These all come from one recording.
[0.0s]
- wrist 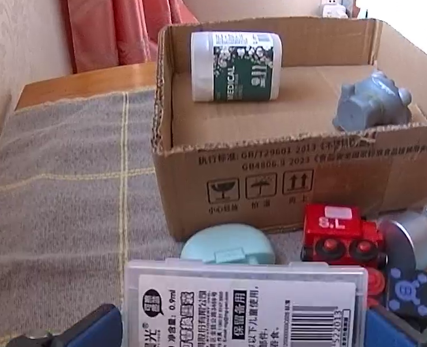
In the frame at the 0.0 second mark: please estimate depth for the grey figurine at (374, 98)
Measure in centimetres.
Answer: 33.0 centimeters
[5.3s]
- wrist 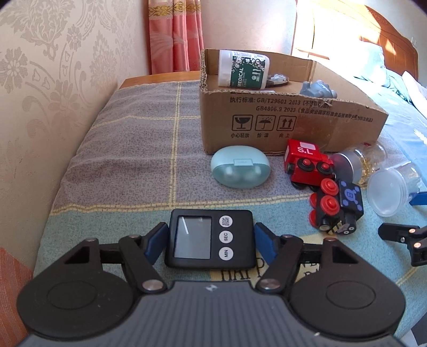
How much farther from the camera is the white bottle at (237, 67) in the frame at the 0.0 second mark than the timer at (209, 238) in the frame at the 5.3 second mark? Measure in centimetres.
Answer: 24.0 centimeters
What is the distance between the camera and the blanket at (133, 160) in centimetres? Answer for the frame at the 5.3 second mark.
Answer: 20.5 centimeters
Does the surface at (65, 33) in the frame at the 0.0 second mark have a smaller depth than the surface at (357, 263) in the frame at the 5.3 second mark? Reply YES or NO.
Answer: NO
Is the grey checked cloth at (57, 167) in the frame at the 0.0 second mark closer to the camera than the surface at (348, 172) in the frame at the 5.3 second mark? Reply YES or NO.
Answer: NO
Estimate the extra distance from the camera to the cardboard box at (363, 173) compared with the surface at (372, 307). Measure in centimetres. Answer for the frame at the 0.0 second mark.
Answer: 13.9 centimeters
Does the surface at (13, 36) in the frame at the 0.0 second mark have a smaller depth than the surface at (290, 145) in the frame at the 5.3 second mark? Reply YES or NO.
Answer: NO
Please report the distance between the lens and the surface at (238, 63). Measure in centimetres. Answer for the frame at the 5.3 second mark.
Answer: 28.0 centimeters
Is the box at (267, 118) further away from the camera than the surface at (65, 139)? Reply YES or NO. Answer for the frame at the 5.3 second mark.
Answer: NO
